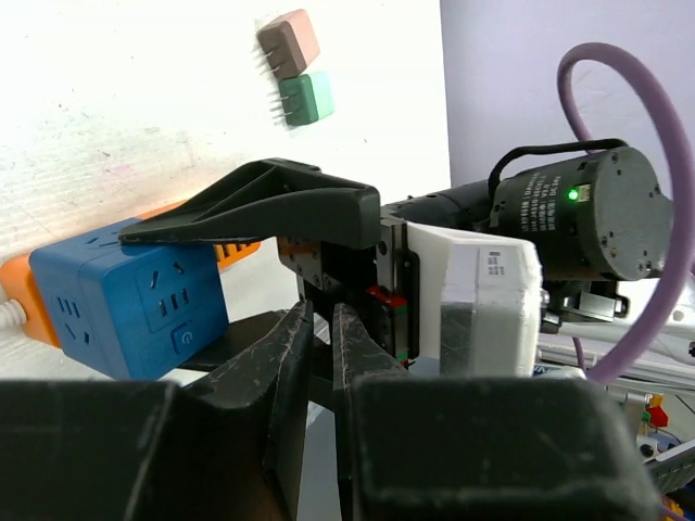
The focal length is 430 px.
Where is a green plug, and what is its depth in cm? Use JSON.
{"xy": [307, 98], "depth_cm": 36.8}
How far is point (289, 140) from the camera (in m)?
0.39
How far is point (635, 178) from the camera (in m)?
0.17
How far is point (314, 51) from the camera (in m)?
0.37
